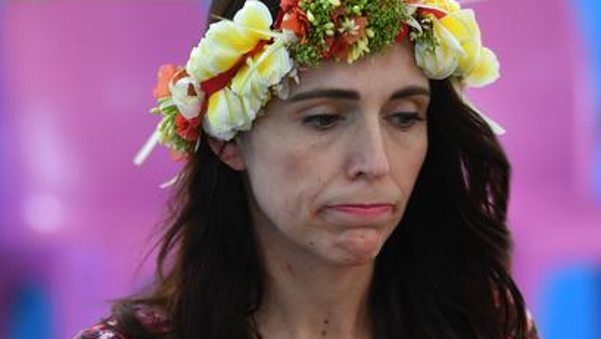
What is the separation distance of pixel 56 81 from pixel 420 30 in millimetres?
5833

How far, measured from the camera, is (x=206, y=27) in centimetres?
453

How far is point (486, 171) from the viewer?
4724mm

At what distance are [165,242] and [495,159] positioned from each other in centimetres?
42

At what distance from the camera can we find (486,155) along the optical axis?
469 centimetres

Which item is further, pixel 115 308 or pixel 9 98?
pixel 9 98

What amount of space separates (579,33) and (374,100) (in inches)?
251

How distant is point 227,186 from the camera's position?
14.9ft

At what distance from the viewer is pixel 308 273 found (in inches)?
176

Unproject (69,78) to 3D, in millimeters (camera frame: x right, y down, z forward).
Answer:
(-596, -234, 10196)

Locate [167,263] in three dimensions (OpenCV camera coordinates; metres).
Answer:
(-0.18, 0.13, 5.37)

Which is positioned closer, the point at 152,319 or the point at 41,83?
the point at 152,319

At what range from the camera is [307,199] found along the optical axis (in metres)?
4.30

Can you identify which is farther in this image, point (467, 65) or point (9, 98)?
point (9, 98)

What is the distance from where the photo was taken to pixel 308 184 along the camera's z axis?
4.29 meters

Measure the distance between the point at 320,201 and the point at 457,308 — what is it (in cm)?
42

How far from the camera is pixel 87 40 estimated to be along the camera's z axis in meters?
10.2

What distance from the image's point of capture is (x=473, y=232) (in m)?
4.71

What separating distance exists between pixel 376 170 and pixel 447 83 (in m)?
0.33

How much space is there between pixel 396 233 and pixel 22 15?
18.0 feet

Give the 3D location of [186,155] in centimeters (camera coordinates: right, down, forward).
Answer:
(-13, -2, 461)
